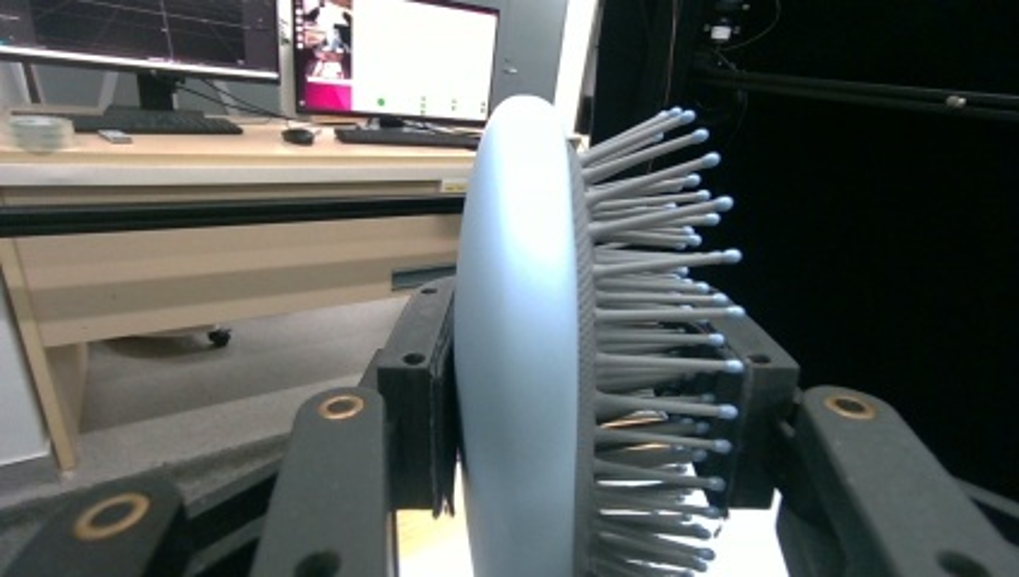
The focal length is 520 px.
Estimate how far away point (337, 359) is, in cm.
175.3
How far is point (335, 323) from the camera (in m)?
1.972
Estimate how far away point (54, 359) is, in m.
1.179
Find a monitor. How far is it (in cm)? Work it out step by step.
Location: (395, 56)
Endpoints: (294, 62), (493, 62)
Span in pixels = 493 − 294 = 199 px
Real span ≈ 60.6 cm
Depth = focal length × real span / span in pixels = 520 × 60.6 / 199 = 158.4 cm
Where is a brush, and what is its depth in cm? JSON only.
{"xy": [585, 311], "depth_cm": 7.9}
